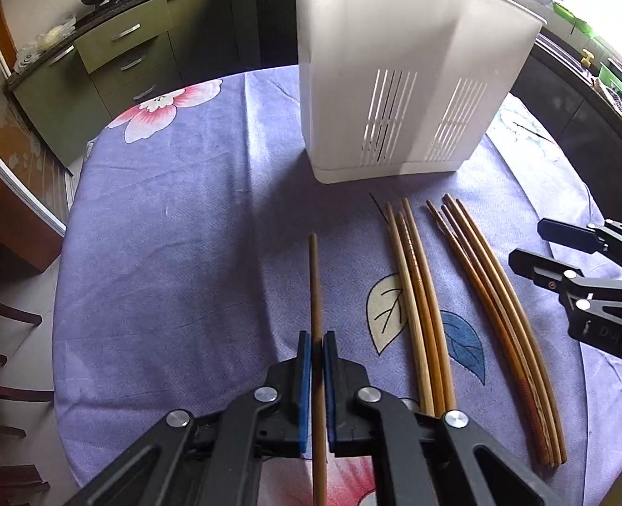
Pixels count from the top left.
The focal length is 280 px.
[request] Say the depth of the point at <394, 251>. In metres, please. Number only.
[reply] 0.178
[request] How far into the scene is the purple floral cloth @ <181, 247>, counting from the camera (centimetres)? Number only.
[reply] 17.8
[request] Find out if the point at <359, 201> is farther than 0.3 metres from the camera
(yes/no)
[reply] no
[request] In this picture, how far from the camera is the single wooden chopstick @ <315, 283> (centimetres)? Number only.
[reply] 14.0
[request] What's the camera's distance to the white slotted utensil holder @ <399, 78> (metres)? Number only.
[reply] 0.123
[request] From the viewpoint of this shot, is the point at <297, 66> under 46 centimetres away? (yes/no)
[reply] yes
